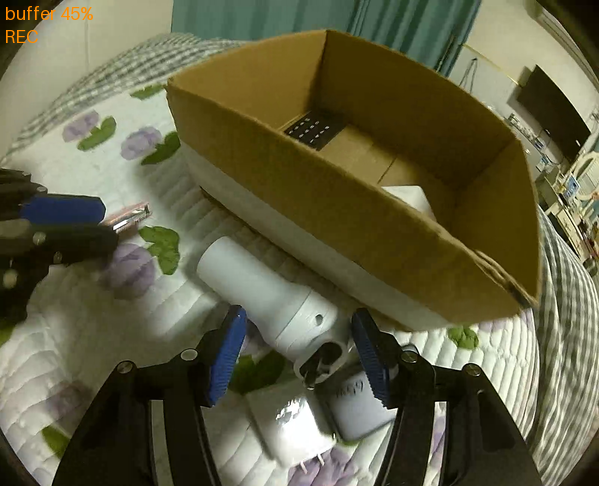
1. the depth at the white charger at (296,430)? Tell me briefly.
It's roughly 10.3 cm from the lens.
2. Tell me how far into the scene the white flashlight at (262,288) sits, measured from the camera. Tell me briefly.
Somewhere near 11.6 cm.
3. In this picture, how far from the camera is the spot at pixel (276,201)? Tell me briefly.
Maybe 10.3 cm.
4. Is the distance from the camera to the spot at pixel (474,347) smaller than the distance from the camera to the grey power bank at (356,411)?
No
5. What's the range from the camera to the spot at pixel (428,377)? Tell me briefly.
It's roughly 6.1 cm from the lens.
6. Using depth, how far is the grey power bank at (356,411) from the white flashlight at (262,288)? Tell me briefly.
They're about 8.6 cm apart.
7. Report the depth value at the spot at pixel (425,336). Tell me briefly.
Its depth is about 15.2 cm.
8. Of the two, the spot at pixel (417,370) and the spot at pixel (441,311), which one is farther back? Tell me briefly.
Farther: the spot at pixel (441,311)
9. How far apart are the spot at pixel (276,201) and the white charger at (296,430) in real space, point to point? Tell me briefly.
It comes to 12.6 cm.
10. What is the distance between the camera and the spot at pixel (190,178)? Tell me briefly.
About 17.8 cm.
